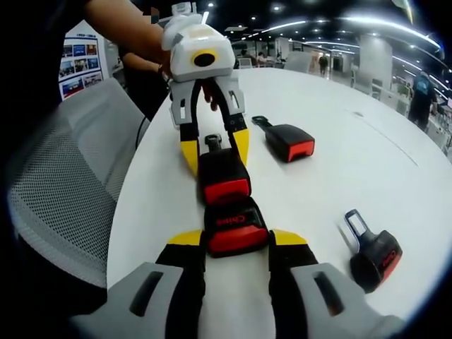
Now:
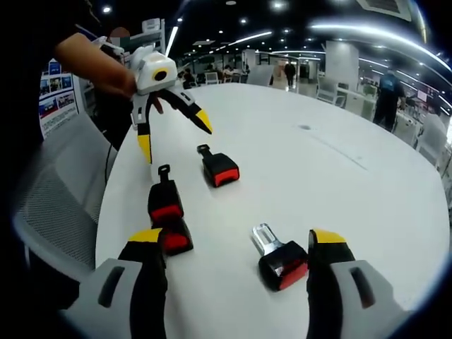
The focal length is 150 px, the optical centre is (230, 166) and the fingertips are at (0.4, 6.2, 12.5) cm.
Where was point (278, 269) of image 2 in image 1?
[377, 263]
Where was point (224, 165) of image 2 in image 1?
[297, 136]
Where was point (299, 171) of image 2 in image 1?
[367, 156]
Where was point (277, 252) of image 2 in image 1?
[374, 244]
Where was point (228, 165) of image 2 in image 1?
[302, 137]
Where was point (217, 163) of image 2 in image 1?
[289, 134]
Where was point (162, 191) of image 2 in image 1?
[217, 162]
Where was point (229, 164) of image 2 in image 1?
[304, 135]
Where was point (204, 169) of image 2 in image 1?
[268, 140]
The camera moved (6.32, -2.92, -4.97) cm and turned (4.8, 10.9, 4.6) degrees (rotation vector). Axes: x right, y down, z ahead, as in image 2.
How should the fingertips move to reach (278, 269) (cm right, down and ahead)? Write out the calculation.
In image 1: (377, 263)
Lens distortion: too large to triangulate
Depth ≈ 11.4 cm
Right of the camera ≈ 4.6 cm
Down from the camera ≈ 9.8 cm
From the fingertips = (right, down, depth) − fingertips = (4.6, 9.8, 11.4) − (0.4, 6.2, 12.5) = (4.2, 3.6, -1.1) cm
Between the fingers? no
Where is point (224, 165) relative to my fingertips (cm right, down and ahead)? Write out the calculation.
In image 1: (297, 136)
Lens distortion: too large to triangulate
Depth ≈ 25.7 cm
Right of the camera = (x − centre x) × depth / focal length = (224 − 230) × 25.7 / 150 = -1.0 cm
Down from the camera = (y − centre y) × depth / focal length = (165 − 166) × 25.7 / 150 = -0.2 cm
From the fingertips = (right, down, depth) − fingertips = (-1.0, -0.2, 25.7) − (0.4, 6.2, 12.5) = (-1.4, -6.4, 13.2) cm
Between the fingers? no
